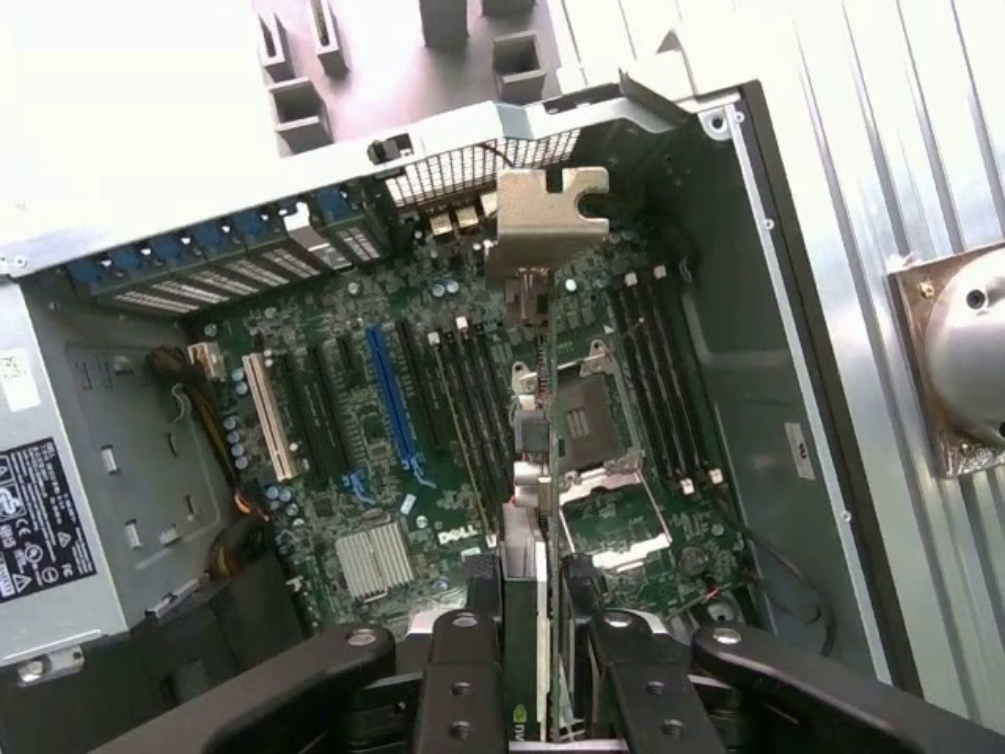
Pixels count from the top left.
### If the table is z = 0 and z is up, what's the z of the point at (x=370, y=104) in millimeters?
It's 0 mm up.

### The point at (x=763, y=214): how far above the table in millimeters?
Its height is 171 mm.

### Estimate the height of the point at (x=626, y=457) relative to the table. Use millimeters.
Its height is 26 mm.

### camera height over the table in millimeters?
It's 443 mm up.

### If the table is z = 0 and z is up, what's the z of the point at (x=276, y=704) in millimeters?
Its height is 359 mm.

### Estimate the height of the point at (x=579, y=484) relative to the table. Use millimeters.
Its height is 31 mm.

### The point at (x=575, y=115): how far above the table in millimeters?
It's 154 mm up.

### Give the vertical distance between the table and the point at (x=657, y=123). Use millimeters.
Its height is 155 mm.

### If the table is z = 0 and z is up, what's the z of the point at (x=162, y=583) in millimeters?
Its height is 125 mm.

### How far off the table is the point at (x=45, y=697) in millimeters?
Its height is 162 mm.

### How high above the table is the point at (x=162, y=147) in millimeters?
Its height is 0 mm.

